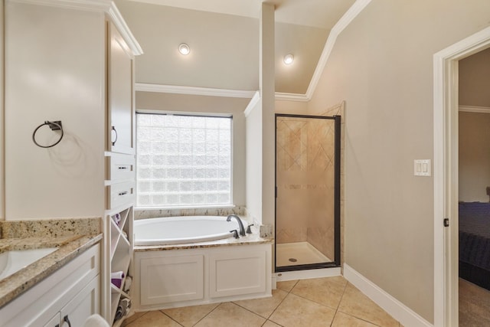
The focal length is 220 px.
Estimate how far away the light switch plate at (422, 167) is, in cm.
154.5
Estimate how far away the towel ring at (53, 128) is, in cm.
123.6
